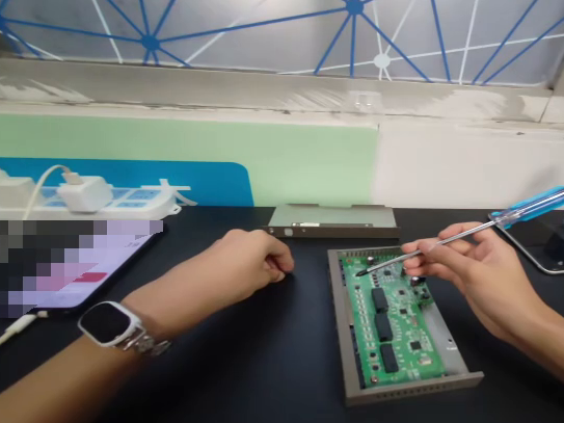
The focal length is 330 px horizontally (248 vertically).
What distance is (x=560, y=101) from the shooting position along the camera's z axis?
397 mm

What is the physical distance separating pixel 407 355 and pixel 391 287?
0.085 m

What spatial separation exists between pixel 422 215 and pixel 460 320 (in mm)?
239

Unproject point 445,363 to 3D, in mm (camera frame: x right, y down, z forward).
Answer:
(134, 166, 262)

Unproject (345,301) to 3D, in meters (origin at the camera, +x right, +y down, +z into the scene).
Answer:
(0.060, 0.109, 0.307)

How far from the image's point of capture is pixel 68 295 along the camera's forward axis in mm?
391

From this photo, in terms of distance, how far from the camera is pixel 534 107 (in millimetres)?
413

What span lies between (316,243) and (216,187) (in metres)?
0.206

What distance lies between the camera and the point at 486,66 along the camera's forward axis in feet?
1.288

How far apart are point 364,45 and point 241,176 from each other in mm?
303

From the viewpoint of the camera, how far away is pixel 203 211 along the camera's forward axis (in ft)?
1.805

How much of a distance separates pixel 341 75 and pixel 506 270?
39.9 cm

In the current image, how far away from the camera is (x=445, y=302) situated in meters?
0.316

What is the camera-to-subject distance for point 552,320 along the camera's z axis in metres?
0.207

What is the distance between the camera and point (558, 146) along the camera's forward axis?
0.391 meters

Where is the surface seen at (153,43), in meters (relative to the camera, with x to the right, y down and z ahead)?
(-0.160, -0.289, 0.458)

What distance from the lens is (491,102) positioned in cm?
41.8
